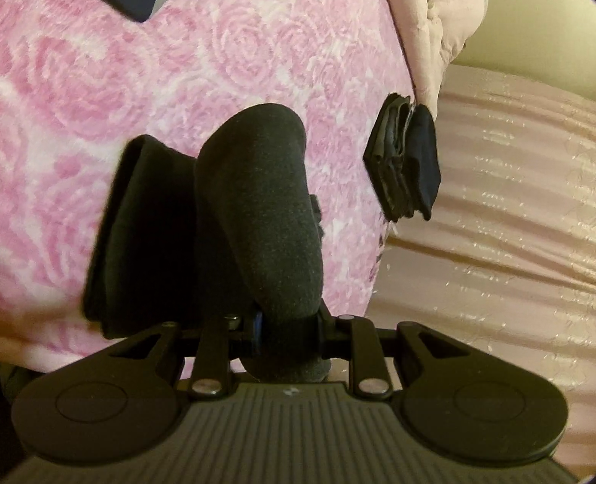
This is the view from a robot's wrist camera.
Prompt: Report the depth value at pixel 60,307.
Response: about 17.2 cm

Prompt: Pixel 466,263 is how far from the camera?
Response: about 129.2 cm

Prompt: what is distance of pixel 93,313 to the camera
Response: about 19.9 cm

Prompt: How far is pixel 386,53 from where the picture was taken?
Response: about 70.1 cm

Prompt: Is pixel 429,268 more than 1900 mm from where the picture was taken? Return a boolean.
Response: false

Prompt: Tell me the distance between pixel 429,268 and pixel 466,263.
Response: about 20.5 cm

